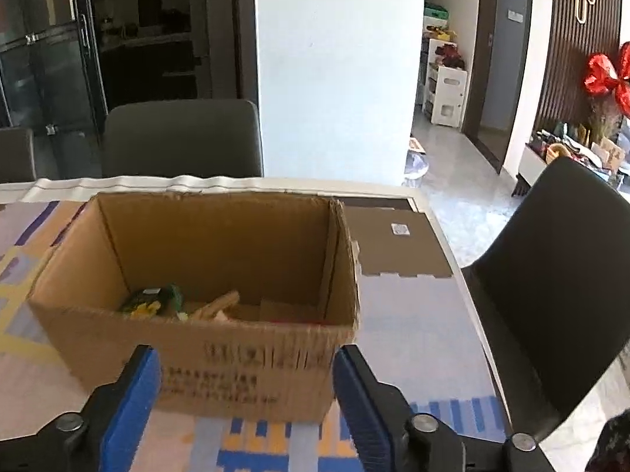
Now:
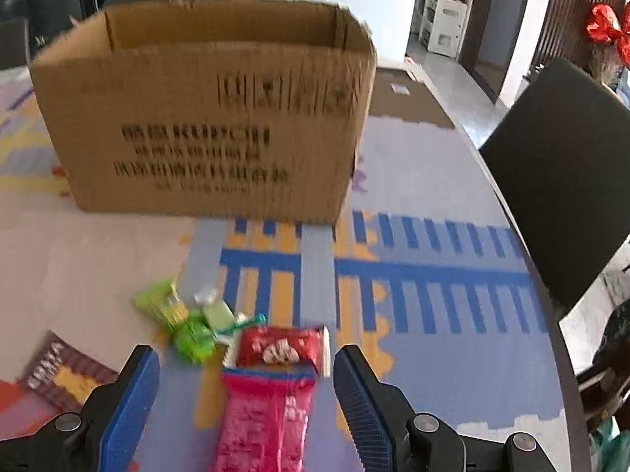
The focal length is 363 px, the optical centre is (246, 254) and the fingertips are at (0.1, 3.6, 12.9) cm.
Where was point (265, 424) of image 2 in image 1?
out of view
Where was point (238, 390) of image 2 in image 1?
out of view
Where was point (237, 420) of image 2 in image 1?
out of view
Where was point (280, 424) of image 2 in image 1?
out of view
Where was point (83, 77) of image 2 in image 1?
[77, 325]
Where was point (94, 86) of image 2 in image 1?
[90, 332]
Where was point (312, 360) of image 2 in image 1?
out of view
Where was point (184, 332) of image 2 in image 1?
out of view
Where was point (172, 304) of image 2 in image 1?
out of view
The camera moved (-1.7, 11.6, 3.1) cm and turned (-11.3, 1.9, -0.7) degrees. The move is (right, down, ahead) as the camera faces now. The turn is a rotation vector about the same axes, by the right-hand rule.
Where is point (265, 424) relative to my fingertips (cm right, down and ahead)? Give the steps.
Same point in image 1: out of view, so can't triangulate
Estimated depth ≈ 18.2 cm
Right of the camera ≈ 1.0 cm
Down from the camera ≈ 9.3 cm
Offset = (right, down, depth) - fingertips = (1.0, 9.3, 18.2) - (0.1, 3.6, 12.9) = (0.9, 5.7, 5.3) cm
Between the fingers? no
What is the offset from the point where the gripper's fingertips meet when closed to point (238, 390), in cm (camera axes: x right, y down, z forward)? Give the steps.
Same point in image 1: out of view, so can't triangulate
Estimated depth ≈ 19.8 cm
Right of the camera ≈ -0.5 cm
Down from the camera ≈ 7.8 cm
Offset = (right, down, depth) - fingertips = (-0.5, 7.8, 19.8) - (0.1, 3.6, 12.9) = (-0.6, 4.2, 6.9) cm
Between the fingers? no
